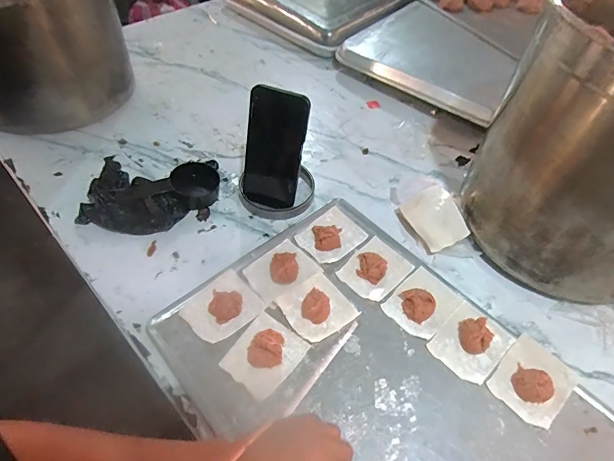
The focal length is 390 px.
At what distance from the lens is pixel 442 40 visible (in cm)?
85.8

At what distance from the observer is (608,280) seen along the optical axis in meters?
0.47

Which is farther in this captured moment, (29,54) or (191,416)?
(29,54)

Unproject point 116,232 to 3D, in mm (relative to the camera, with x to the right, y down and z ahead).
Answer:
(-273, 3, 560)

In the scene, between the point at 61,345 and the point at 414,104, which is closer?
the point at 414,104

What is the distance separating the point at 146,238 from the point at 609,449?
23.51 inches

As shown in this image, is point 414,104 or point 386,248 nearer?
point 386,248

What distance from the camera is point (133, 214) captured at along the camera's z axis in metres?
0.57

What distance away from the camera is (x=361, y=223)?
0.58 meters

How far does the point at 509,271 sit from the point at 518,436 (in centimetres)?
20.9

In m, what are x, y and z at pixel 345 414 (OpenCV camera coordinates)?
(0.041, 0.195, 0.412)

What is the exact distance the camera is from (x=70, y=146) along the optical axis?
2.172 feet

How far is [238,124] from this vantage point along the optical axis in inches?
28.36

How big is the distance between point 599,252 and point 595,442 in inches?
7.88

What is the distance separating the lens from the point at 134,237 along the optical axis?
0.55 m

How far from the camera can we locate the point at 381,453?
0.39 m

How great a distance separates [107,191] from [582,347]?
669 mm

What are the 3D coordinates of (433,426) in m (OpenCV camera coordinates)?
(0.133, 0.205, 0.409)

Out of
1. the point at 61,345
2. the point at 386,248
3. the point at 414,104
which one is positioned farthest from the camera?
the point at 61,345

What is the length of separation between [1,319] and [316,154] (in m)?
1.36

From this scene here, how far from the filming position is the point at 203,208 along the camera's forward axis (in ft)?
1.91

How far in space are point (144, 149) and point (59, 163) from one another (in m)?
0.14

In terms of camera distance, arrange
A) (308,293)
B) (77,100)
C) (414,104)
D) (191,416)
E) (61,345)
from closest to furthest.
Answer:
(191,416) → (308,293) → (77,100) → (414,104) → (61,345)
